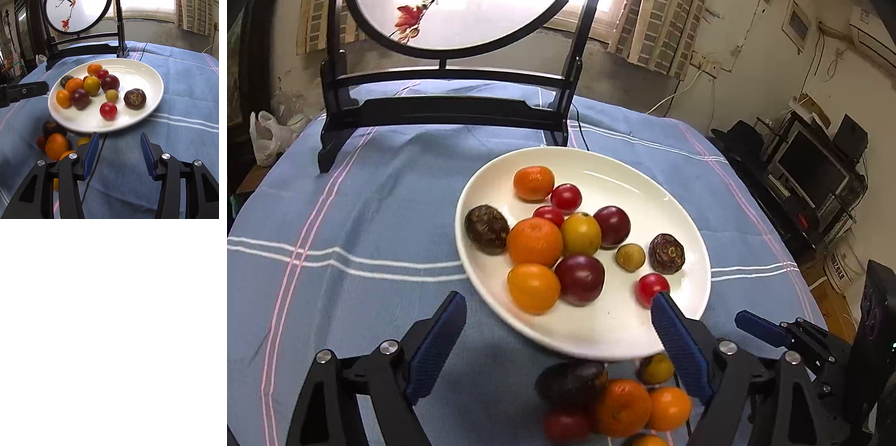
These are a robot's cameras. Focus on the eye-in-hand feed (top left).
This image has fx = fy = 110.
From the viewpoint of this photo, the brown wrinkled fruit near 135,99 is 19.7 centimetres away.
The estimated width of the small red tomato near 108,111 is 3.0 centimetres.
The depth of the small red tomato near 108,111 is 17.9 centimetres.
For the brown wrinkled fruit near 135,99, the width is 4.0 centimetres.
